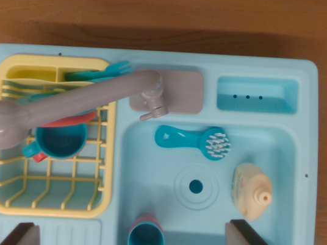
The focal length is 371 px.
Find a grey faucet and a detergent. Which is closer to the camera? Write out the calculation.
Grey faucet: at (68, 105), depth ≈ 25.8 cm
Detergent: at (250, 191), depth ≈ 40.6 cm
Compare the depths: 25.8 < 40.6
Closer to the camera: grey faucet
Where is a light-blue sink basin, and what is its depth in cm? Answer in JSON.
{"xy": [144, 196], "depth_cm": 48.4}
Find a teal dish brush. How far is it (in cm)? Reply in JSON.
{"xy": [192, 140], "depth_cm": 48.1}
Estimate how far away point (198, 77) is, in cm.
41.8
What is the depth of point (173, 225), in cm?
48.4
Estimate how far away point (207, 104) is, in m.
0.432
